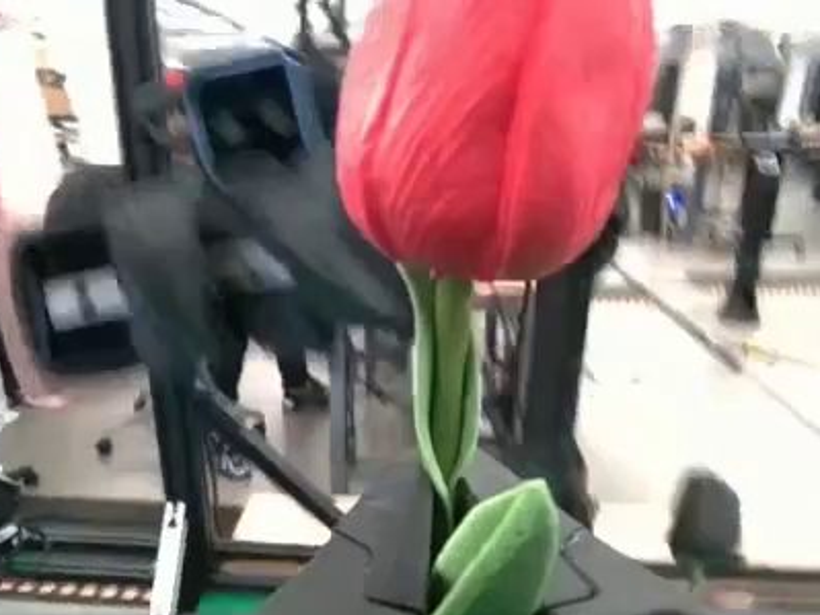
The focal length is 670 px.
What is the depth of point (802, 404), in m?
3.279
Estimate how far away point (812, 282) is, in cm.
512.6
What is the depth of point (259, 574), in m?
0.727
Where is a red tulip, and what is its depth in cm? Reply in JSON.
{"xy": [498, 89], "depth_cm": 7.7}
